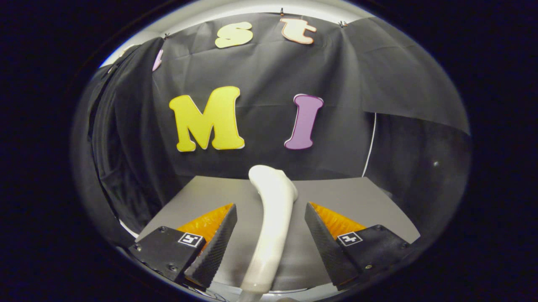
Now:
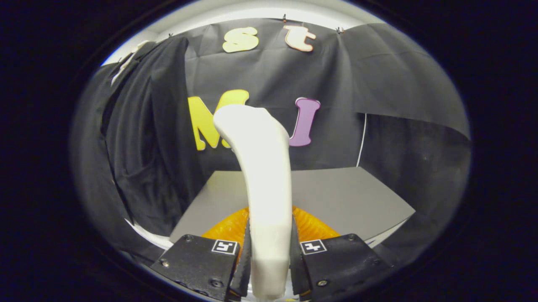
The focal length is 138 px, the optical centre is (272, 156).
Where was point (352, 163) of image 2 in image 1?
[359, 169]
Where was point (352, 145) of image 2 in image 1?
[359, 149]
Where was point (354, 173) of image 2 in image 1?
[358, 184]
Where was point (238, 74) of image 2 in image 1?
[229, 70]
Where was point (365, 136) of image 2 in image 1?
[374, 139]
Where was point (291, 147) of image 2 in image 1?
[289, 150]
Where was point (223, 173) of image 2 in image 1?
[202, 179]
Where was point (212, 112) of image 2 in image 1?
[201, 111]
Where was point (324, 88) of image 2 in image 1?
[327, 84]
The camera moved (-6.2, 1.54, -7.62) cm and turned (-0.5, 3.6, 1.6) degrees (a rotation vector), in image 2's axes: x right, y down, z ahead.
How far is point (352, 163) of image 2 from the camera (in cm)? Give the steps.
Match in image 1: (359, 169)
Lens distortion: too large to triangulate
Estimated depth ≈ 74.4 cm
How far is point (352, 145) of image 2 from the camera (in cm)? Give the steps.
Match in image 1: (359, 149)
Lens distortion: too large to triangulate
Estimated depth ≈ 70.2 cm
